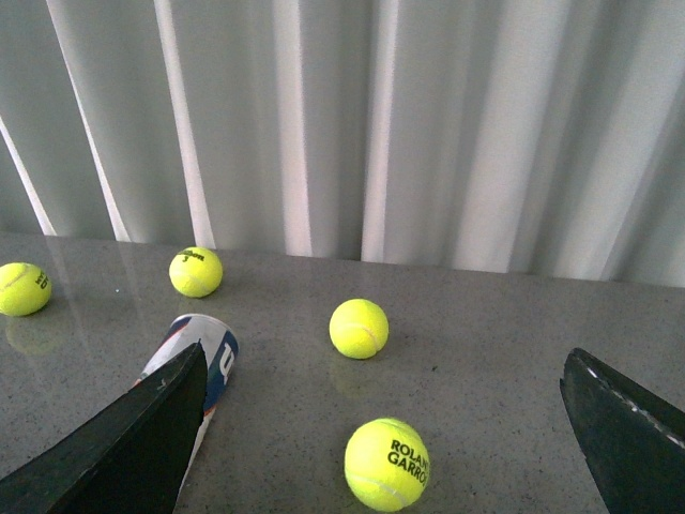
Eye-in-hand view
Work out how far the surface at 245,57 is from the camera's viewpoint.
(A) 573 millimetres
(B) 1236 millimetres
A
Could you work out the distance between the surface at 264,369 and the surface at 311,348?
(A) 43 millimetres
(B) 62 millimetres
B
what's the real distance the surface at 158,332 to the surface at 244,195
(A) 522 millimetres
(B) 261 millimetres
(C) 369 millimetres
B
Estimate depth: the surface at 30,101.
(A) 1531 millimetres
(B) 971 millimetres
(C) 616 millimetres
C
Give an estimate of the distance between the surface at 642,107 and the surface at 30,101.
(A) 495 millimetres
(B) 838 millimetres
B
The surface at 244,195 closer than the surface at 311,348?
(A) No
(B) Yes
A
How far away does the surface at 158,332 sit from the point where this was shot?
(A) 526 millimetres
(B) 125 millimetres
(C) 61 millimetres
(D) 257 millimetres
A
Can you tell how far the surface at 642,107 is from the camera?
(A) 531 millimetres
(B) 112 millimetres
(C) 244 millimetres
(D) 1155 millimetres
A
